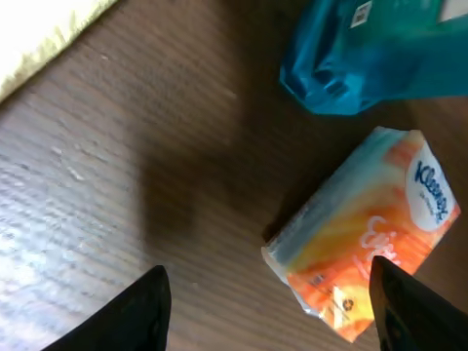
[request] If the robot grabbed at the view's centre and missed the teal pouch, on which side of the teal pouch did that attempt land, right or left?
[reply] Left.
[request] As the wrist camera sees it, which direction, right or left, takes the gripper away from contact with the orange Kleenex pack?
[reply] Left.
[request] With a dark bar growing down from the image's top, would the teal pouch stay uncovered longer than the orange Kleenex pack?
[reply] No.
